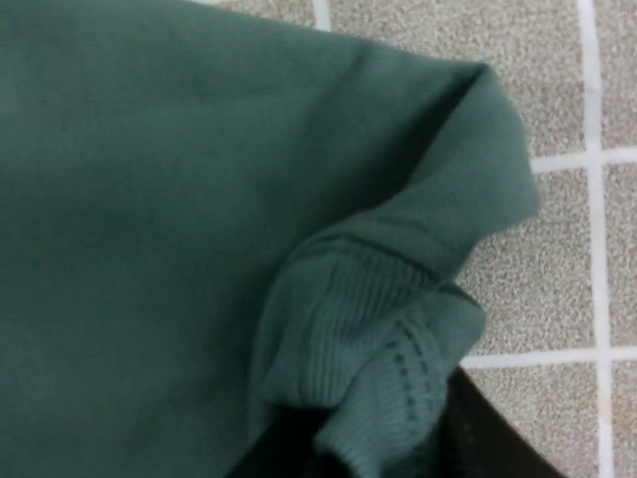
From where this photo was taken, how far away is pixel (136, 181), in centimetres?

About 11.8 cm from the camera.

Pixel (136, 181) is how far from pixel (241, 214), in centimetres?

roughly 2.1 cm

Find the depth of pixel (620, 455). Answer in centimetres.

Estimated at 12.2 cm.

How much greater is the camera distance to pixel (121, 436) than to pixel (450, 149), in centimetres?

It's 2.5 cm deeper.

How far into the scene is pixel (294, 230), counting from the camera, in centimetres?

11.6 cm.

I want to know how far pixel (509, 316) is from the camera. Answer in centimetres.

Close to 12.1 cm.

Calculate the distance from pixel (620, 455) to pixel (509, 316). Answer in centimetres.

About 3.9 cm, straight-line.

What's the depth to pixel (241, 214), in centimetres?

11.7 cm.

